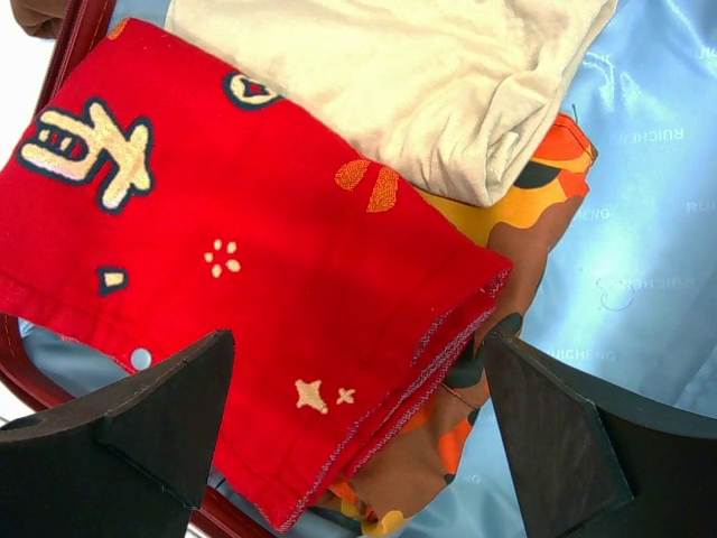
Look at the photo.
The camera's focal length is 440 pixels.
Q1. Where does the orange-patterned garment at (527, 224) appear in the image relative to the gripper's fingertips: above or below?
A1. Above.

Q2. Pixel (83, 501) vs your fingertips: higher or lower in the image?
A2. Lower.

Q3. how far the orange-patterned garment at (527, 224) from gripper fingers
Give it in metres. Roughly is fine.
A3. 0.14 m.

